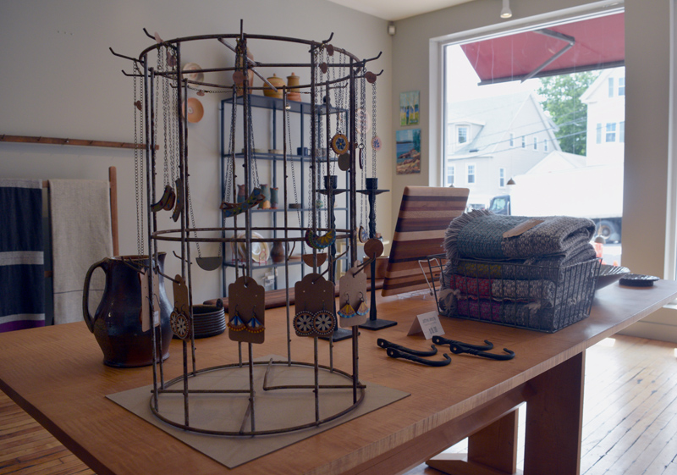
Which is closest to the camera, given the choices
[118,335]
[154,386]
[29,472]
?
[154,386]

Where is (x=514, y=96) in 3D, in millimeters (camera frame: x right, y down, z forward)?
(1546, -1231, 4547)

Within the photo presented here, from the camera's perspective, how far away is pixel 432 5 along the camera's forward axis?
4645 millimetres

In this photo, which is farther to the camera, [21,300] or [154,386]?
[21,300]

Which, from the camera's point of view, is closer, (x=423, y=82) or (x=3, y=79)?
(x=3, y=79)

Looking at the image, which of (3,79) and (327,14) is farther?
(327,14)

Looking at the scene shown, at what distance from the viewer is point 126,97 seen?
10.7 ft

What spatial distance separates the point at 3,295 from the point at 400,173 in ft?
11.5

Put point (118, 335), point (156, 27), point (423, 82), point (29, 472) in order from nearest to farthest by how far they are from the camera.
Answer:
point (118, 335) → point (29, 472) → point (156, 27) → point (423, 82)

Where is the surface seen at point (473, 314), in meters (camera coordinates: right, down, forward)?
(0.36, 0.21, 1.39)

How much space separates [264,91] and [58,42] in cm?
131

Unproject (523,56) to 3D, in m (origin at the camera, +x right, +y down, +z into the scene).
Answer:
(1.60, -1.57, 4.49)

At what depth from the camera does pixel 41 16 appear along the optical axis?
2.89m

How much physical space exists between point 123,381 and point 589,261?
3.73 ft

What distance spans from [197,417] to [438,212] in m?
1.14

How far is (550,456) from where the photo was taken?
4.62 feet

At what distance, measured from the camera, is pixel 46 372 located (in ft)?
3.17

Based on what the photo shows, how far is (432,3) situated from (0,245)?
12.6ft

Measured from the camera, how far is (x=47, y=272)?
277 centimetres

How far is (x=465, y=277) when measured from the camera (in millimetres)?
1386

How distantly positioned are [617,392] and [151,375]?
250cm

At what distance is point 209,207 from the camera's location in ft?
12.3

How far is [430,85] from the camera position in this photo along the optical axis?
15.9 ft
